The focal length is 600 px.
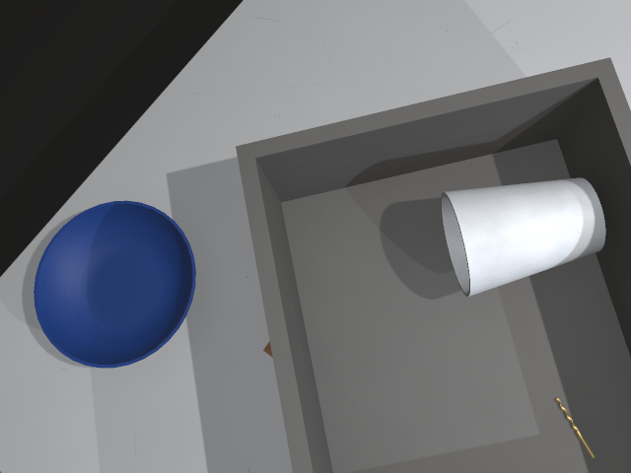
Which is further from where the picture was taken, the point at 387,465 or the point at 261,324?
the point at 261,324

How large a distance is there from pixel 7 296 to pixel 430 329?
421 millimetres

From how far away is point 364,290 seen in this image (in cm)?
55.7

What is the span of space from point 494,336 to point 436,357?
2.16 inches

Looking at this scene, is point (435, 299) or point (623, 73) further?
point (623, 73)

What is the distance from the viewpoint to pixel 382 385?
0.533m

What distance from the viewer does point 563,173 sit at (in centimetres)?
56.1

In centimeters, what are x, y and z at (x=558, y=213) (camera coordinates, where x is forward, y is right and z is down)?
(47.1, 19.2, -1.8)

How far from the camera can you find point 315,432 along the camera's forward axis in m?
0.465

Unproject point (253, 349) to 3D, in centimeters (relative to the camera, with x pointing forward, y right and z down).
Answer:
(56.1, -5.8, 10.6)

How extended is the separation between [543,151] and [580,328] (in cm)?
16.9

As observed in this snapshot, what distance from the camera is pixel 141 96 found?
154.4 cm

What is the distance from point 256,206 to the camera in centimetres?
46.5

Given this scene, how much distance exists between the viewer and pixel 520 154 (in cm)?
57.1

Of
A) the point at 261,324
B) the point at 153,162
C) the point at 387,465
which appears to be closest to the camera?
the point at 387,465

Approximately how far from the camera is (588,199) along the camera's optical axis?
0.474m

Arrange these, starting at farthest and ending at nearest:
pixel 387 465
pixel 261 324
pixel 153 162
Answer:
pixel 153 162 → pixel 261 324 → pixel 387 465

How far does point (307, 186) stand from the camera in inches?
22.07

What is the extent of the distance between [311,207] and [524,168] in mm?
206

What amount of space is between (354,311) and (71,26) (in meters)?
1.433

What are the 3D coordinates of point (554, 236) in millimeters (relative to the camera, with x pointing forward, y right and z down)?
(470, 188, 0)

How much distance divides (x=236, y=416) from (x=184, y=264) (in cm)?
14.9
